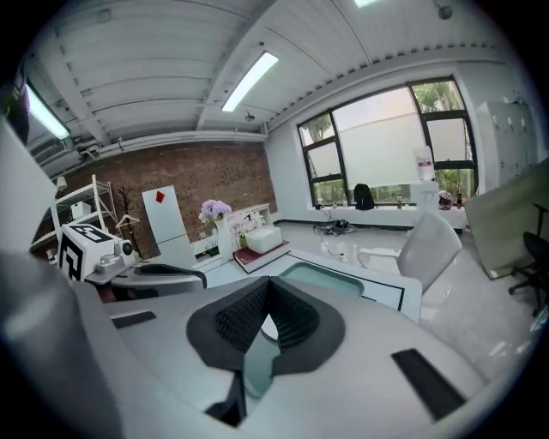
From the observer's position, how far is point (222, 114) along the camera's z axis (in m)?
2.303

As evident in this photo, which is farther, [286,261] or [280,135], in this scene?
[280,135]

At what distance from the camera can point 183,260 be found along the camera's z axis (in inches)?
80.06

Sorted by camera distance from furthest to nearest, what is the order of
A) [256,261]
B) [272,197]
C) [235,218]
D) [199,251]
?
[272,197], [199,251], [235,218], [256,261]

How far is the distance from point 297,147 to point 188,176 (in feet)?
8.591

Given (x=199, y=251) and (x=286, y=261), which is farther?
(x=199, y=251)

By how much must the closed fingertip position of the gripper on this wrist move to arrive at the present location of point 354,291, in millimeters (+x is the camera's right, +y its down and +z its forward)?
(218, 143, 169)

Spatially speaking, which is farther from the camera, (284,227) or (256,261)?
(284,227)

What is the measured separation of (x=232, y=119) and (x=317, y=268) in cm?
350.0

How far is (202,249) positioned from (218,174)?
1.806 m

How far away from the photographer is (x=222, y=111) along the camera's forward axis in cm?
221.2

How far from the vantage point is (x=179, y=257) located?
6.559ft

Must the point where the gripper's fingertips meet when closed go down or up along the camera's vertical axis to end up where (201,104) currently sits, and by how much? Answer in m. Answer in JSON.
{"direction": "up", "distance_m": 1.915}

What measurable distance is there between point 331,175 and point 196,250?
11.679ft

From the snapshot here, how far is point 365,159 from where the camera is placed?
83.20 inches

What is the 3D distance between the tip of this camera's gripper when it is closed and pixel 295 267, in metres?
0.377

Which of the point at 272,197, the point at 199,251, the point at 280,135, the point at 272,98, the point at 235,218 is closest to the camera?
the point at 235,218

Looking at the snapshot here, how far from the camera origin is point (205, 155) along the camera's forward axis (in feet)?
8.825

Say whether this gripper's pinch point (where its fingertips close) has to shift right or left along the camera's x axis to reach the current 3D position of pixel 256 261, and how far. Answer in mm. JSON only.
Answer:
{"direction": "left", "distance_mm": 56}

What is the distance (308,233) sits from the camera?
270.4 centimetres

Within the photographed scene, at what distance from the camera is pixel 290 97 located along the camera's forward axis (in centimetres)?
215.7

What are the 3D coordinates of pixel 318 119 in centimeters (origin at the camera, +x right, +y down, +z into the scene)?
(106.7, -226.1, 253.4)

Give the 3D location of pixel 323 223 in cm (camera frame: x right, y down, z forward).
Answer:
(117.4, 16.3, 288.1)

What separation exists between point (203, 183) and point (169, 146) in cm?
115.4

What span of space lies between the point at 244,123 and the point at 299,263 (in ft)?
12.095

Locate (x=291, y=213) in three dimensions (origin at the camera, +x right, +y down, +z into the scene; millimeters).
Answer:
(516, -92, 3641)

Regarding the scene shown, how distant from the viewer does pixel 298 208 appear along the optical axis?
340.7 cm
